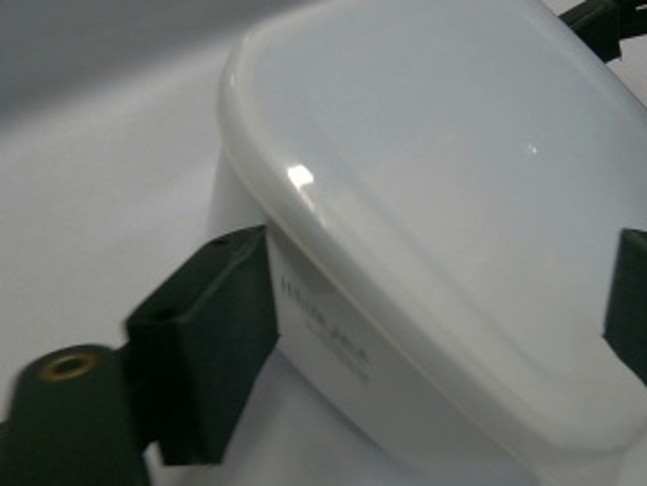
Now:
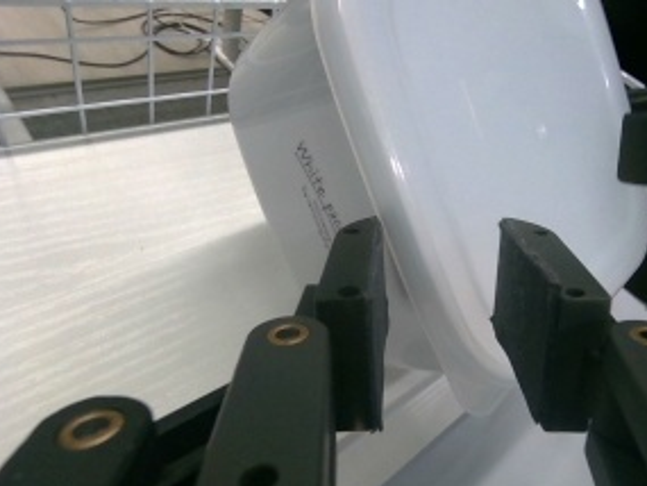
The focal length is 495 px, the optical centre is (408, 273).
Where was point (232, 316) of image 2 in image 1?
out of view
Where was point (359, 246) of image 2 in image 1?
moved
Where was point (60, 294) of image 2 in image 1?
out of view
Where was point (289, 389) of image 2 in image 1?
on the gripper
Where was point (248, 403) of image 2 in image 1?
on the gripper
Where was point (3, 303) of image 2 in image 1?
out of view
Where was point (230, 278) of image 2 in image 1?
out of view
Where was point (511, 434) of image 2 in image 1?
out of view
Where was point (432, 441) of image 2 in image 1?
out of view
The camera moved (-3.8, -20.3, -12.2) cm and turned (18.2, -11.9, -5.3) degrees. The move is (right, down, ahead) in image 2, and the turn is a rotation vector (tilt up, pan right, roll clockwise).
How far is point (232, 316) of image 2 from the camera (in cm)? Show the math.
In image 1: out of view, so can't triangulate
Depth by eye ≈ 37.5 cm
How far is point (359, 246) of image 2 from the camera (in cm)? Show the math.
In image 1: it moved, so can't triangulate
Depth by eye ≈ 10.6 cm
